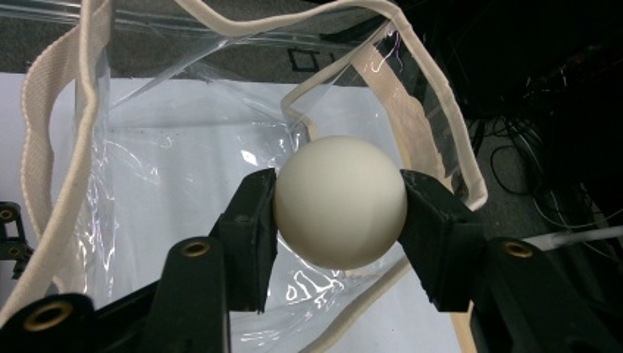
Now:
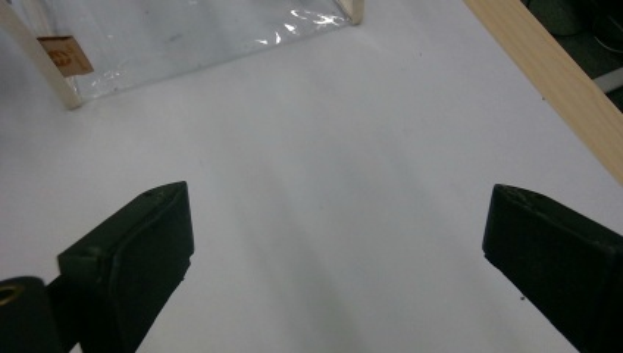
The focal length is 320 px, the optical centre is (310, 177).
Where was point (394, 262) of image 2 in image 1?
out of view
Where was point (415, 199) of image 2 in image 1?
out of view
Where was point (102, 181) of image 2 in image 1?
out of view
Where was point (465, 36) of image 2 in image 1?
[430, 314]
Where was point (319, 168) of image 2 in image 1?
out of view
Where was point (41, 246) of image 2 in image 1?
out of view
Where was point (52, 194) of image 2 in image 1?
out of view
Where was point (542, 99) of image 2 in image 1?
out of view
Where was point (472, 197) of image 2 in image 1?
out of view
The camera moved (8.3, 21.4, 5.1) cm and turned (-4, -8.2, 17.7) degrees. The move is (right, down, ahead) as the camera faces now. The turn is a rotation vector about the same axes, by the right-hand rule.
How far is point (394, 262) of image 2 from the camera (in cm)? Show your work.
In image 1: out of view, so can't triangulate
Depth by eye ≈ 21.7 cm
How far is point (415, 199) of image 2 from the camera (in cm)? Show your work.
In image 1: out of view, so can't triangulate
Depth by eye ≈ 23.6 cm
